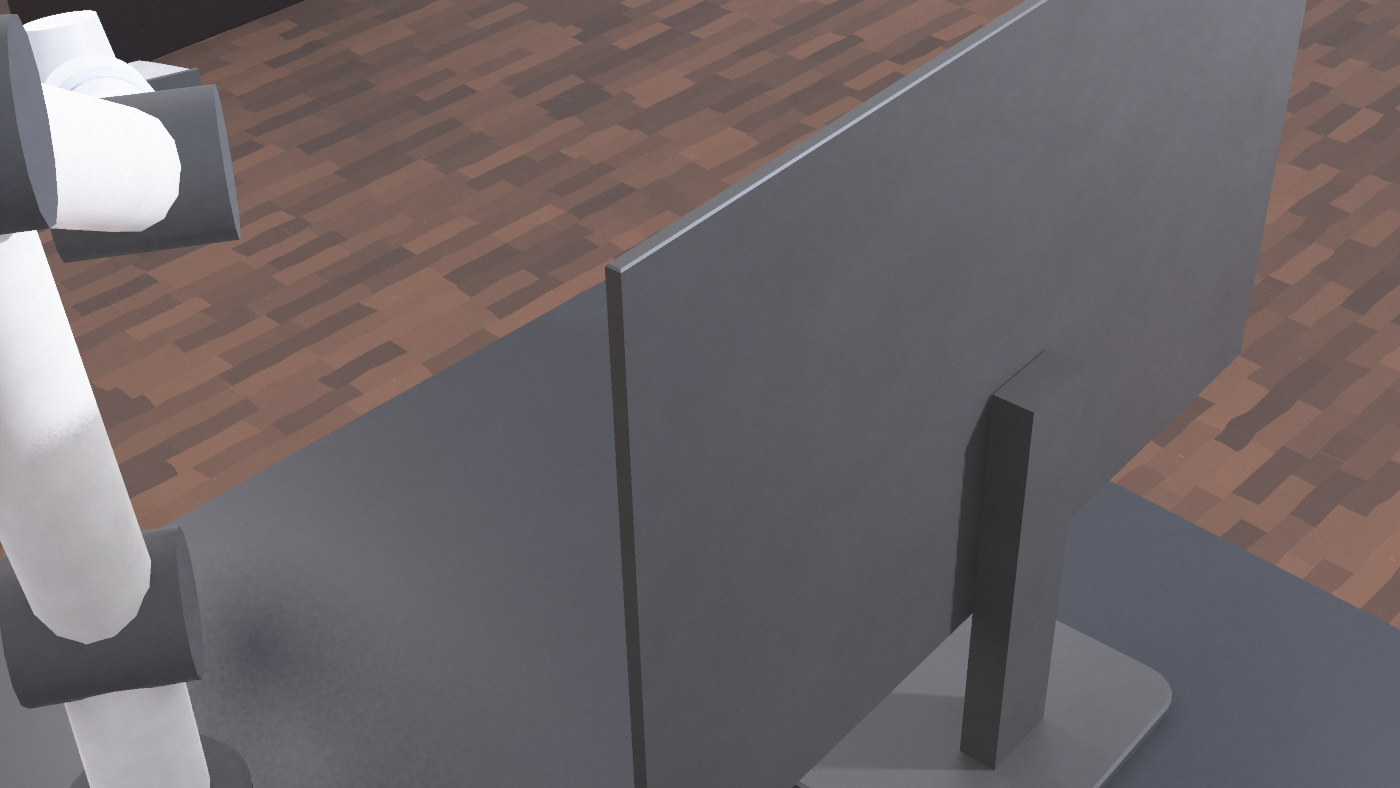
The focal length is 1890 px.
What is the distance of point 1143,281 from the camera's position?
1.094 m

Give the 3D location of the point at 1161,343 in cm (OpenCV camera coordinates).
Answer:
(28.3, -3.1, 115.6)

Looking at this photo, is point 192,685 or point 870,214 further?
point 192,685

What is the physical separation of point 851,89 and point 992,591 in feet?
7.187

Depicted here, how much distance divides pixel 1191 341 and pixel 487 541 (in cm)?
49.8

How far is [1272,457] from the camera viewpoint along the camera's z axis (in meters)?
2.353

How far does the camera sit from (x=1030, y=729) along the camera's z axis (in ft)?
3.795

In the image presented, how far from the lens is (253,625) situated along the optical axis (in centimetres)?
126.1

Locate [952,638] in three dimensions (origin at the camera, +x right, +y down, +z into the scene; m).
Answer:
(0.164, 0.159, 1.225)

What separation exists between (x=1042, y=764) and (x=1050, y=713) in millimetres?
43

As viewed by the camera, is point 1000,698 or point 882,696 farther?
point 1000,698

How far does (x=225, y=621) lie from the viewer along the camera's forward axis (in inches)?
49.79

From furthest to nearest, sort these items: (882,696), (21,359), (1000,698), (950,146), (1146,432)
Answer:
(1146,432) → (1000,698) → (882,696) → (950,146) → (21,359)

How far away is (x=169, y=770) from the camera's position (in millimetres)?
1051

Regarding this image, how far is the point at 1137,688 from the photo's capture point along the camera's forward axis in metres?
1.186

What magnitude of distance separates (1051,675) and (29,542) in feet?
2.062

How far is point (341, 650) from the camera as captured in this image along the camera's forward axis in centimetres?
124.1
